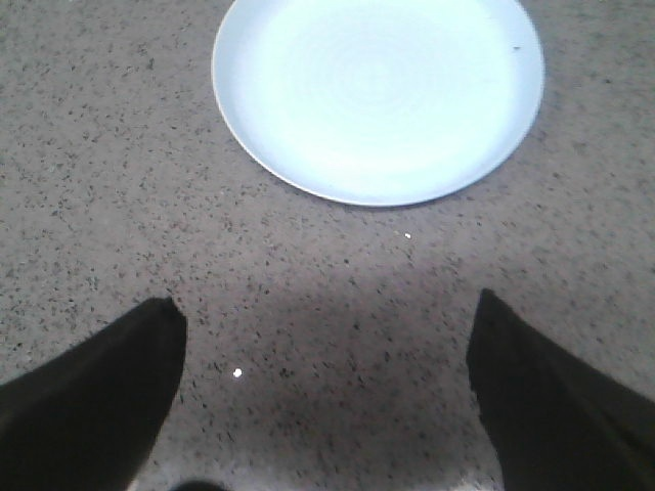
deeper object, the point at 583,216 vs the point at 133,35 ... The point at 133,35
real distance the point at 613,346 to the point at 583,216 ... 0.07 meters
the point at 463,36 z distance from camera ... 0.32 meters
lens-to-point at 288,70 distance ... 0.31 meters
the point at 405,188 to the point at 133,35 straight line ... 0.21 meters
